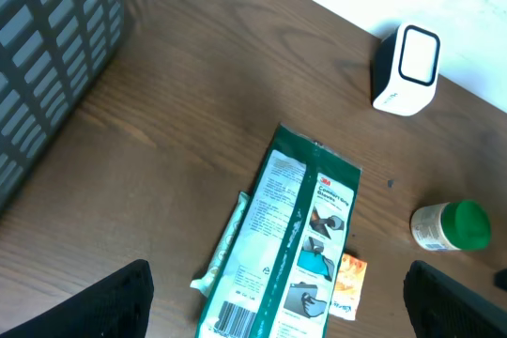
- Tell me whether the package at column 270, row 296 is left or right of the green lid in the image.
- left
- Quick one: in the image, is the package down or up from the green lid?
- down
